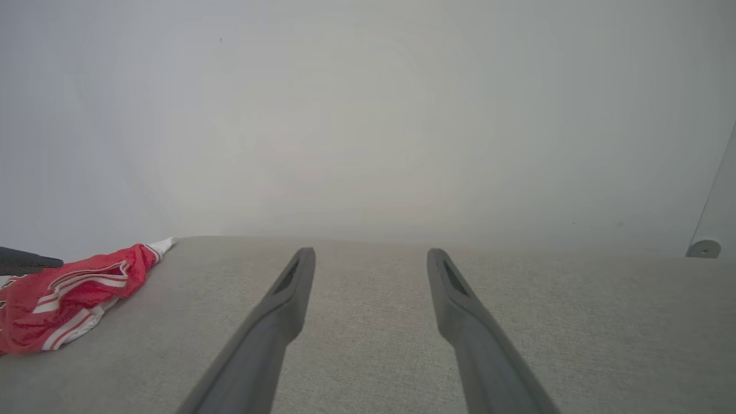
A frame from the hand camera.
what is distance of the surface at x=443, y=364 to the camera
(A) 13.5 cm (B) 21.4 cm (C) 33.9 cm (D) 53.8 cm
B
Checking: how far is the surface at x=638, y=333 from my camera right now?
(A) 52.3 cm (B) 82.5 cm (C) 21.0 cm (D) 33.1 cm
C
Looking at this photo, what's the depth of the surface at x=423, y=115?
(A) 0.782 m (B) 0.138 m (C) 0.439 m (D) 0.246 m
C
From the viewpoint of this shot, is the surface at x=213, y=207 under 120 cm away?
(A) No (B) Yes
B
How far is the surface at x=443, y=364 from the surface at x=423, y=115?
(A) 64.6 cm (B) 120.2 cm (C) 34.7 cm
C
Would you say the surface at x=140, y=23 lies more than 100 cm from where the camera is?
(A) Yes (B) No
B
